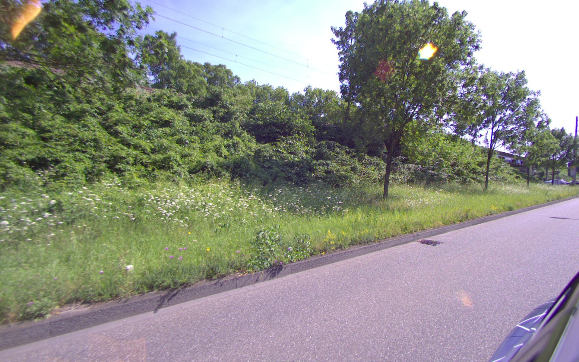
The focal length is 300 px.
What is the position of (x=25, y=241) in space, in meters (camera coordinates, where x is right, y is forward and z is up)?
(-4.19, 4.82, -0.99)

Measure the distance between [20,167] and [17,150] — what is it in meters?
1.47

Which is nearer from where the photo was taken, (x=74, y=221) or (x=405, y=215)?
(x=74, y=221)

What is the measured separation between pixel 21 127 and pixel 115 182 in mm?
4299

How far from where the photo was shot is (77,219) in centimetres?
597

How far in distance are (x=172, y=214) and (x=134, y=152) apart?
4599 mm

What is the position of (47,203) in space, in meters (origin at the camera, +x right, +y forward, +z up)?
(-5.18, 6.51, -0.54)

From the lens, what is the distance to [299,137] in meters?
16.1

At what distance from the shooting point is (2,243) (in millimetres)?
4721

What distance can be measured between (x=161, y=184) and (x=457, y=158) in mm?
27975

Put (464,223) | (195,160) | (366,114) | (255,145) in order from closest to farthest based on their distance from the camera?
1. (464,223)
2. (195,160)
3. (366,114)
4. (255,145)

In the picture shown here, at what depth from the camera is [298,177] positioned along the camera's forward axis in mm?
13820

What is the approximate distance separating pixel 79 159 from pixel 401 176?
17.9 meters

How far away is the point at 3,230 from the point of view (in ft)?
15.3

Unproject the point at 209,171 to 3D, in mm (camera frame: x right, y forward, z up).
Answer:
(-2810, 10992, 214)

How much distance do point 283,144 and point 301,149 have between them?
1.43 meters

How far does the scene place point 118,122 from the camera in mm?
12435

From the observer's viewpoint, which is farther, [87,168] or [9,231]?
[87,168]

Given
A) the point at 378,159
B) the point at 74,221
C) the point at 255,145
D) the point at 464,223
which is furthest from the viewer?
the point at 378,159

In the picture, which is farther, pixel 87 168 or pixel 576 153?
pixel 576 153

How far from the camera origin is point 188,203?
747 cm

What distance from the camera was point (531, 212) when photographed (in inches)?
539

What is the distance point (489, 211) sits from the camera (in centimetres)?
1150
